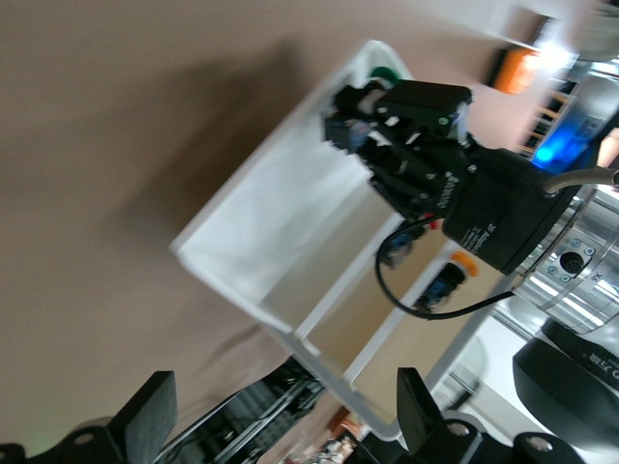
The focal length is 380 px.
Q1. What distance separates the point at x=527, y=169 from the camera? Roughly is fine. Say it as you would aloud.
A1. two hundred forty-seven millimetres

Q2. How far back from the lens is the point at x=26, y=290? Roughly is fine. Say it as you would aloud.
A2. three hundred twenty-two millimetres

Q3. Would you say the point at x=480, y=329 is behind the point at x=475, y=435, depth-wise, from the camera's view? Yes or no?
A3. yes

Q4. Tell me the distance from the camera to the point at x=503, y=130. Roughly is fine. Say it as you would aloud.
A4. one thousand one hundred sixty-three millimetres

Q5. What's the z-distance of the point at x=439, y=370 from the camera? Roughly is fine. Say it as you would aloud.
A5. three hundred fifty-nine millimetres

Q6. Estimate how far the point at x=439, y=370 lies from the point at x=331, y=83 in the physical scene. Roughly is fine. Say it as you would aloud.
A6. two hundred eighty-three millimetres

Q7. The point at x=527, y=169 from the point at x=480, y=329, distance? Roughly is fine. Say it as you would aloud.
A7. one hundred seventy-nine millimetres

